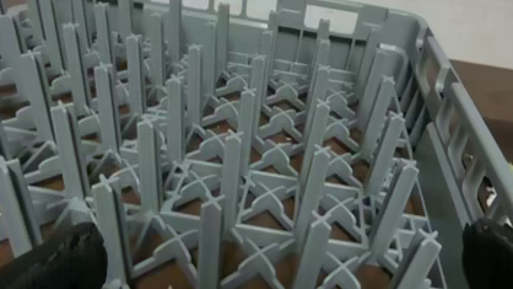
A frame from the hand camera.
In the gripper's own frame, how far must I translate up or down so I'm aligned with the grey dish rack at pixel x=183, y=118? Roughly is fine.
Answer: 75 mm down.
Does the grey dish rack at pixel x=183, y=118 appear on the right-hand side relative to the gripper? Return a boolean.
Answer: False
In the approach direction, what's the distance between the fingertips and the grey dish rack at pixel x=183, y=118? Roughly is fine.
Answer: 202 mm.
